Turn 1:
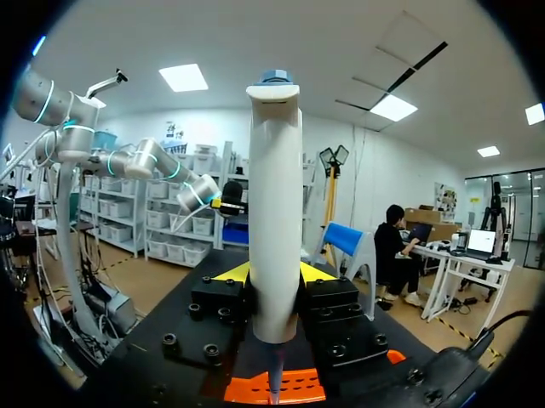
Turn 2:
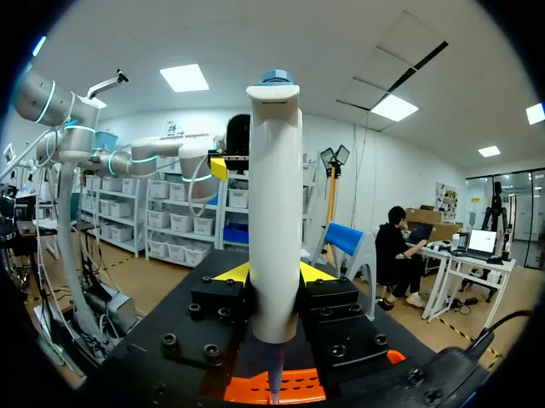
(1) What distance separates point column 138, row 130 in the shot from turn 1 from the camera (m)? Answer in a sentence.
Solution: The estimated depth of point column 138, row 130 in the shot from turn 1 from the camera is 2.61 m.
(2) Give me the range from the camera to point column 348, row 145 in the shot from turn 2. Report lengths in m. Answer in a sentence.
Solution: Measured from the camera, point column 348, row 145 in the shot from turn 2 is 2.85 m away.
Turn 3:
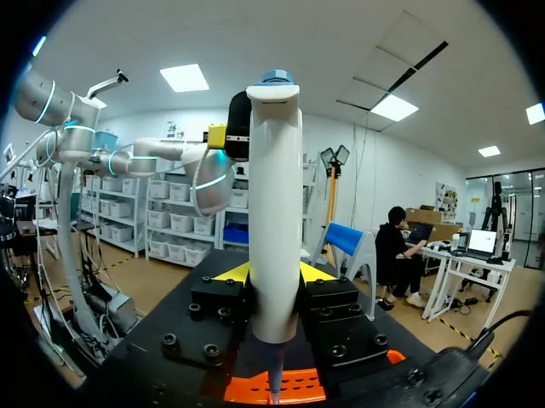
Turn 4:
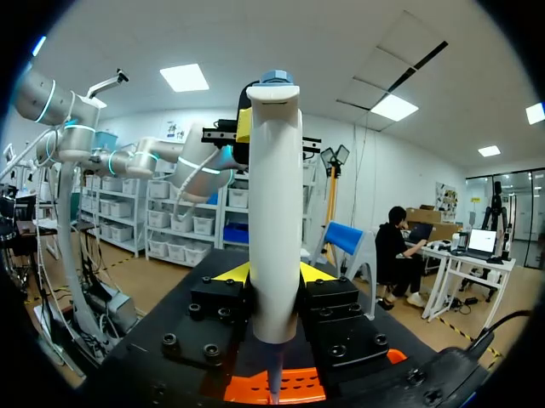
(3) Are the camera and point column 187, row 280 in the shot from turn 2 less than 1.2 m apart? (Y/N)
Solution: Y
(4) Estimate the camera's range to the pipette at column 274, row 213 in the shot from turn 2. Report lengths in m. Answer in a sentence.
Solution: Looking through the camera, the pipette at column 274, row 213 in the shot from turn 2 is about 0.07 m away.
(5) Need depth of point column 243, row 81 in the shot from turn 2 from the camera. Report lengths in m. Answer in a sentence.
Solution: Along the camera's viewing axis, point column 243, row 81 in the shot from turn 2 is 2.04 m out.
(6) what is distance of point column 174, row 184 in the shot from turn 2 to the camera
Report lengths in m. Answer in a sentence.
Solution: Point column 174, row 184 in the shot from turn 2 has a depth from the camera of 2.16 m.
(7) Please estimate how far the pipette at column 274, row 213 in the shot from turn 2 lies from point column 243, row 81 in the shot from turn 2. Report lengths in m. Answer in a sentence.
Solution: From the pipette at column 274, row 213 in the shot from turn 2 to point column 243, row 81 in the shot from turn 2 it is 2.58 m.
